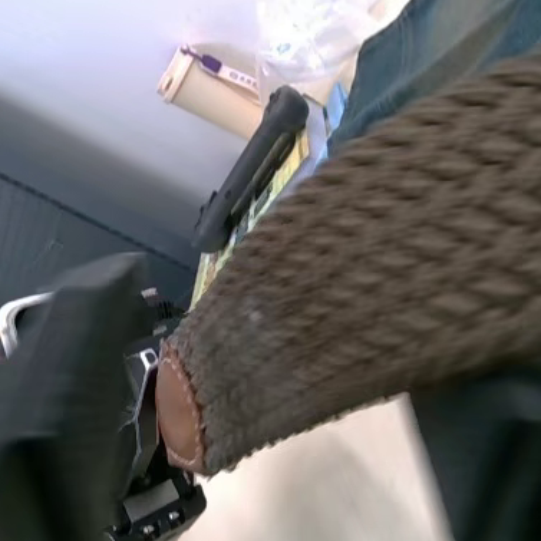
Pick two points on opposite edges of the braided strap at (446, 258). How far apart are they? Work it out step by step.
Real span: about 3.3 cm
Endpoints: (402, 113), (480, 368)
Span in pixels = sqrt((480 - 402)^2 + (368 - 113)^2) = 267 px
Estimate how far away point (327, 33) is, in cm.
65.4
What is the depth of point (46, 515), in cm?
6.9
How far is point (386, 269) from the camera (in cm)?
6.3
